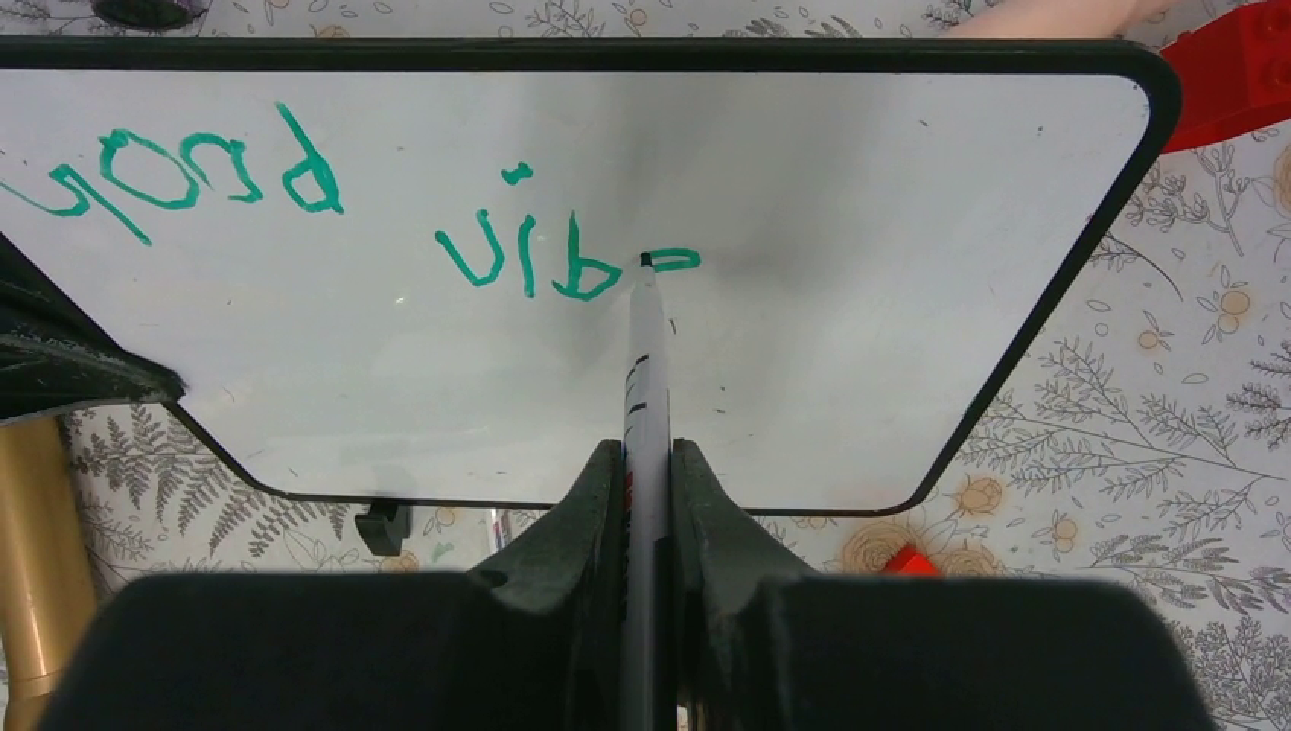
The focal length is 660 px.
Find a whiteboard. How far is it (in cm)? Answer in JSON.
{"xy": [862, 206], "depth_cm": 15.9}
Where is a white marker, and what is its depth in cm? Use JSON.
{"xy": [647, 440], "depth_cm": 12.9}
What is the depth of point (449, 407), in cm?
23.9
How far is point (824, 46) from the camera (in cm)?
13.2
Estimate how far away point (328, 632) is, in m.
0.032
